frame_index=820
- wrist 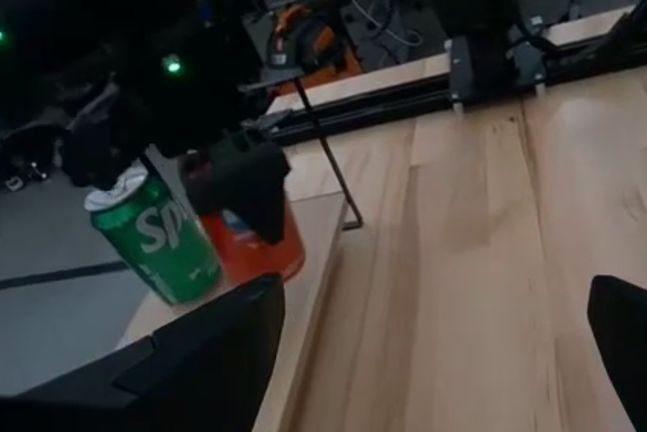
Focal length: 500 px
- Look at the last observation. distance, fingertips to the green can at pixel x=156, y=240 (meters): 0.362
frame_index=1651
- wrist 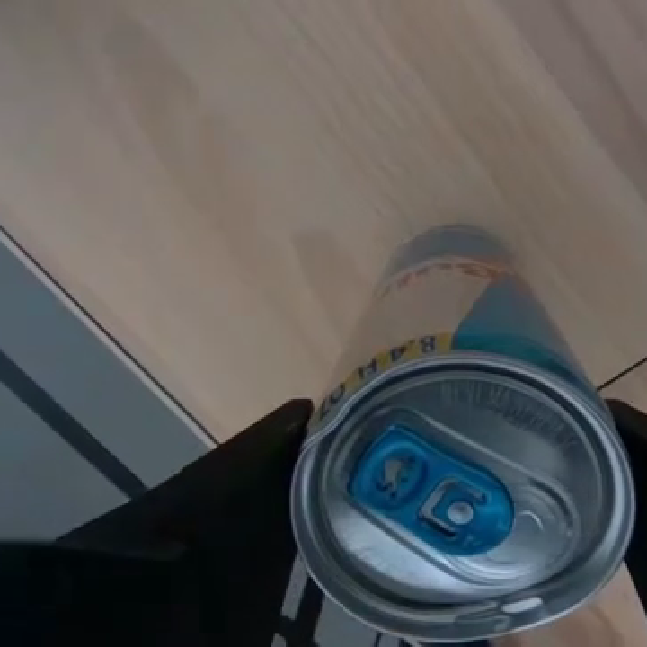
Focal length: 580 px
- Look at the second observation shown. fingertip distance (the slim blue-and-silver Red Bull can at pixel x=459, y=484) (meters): 0.021
